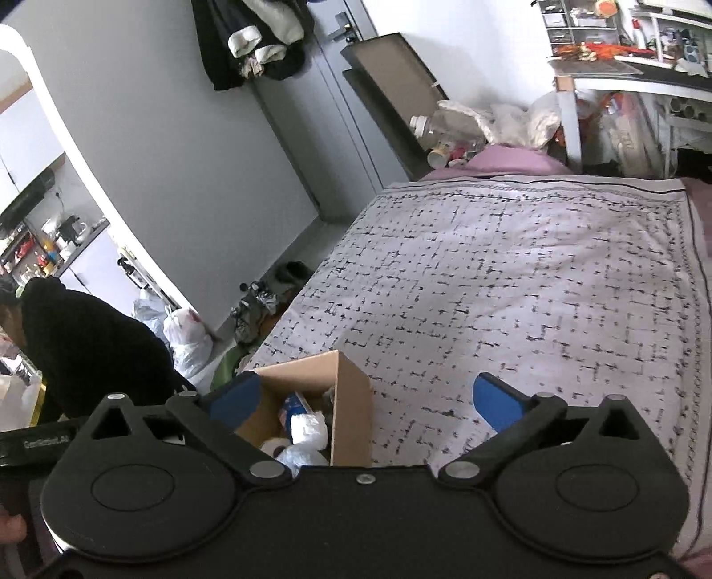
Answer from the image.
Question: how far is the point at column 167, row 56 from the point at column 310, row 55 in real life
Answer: around 0.669 meters

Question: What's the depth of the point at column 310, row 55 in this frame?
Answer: around 1.159 meters

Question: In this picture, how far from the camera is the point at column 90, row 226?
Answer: around 1.838 meters

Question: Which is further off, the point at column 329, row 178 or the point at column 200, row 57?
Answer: the point at column 329, row 178

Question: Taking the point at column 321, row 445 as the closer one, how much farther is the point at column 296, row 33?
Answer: around 0.641 meters

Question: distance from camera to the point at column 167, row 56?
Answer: around 1.006 meters

